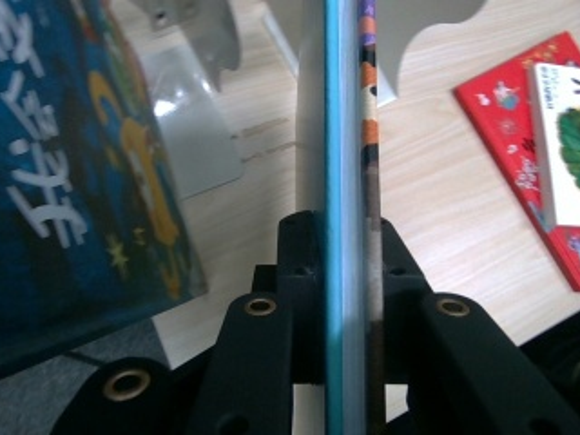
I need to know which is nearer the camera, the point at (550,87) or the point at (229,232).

the point at (229,232)

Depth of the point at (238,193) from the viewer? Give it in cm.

approximately 35.2 centimeters

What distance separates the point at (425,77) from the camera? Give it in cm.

approximately 41.1 centimeters

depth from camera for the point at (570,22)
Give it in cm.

approximately 46.5 centimeters

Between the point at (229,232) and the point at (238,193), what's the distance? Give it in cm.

approximately 3.7 centimeters

